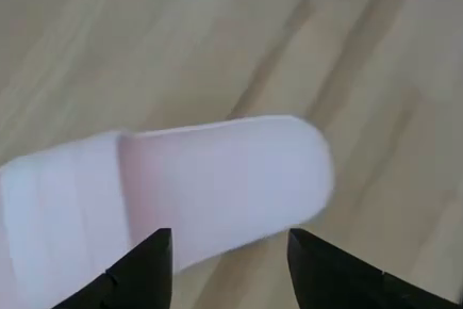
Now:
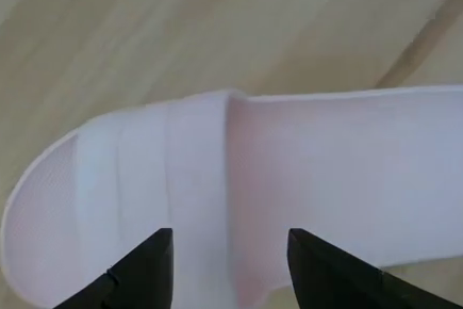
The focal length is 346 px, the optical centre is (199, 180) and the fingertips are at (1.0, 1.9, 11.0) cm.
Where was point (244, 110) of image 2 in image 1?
[132, 144]
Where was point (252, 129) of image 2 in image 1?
[141, 154]
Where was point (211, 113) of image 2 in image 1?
[106, 149]
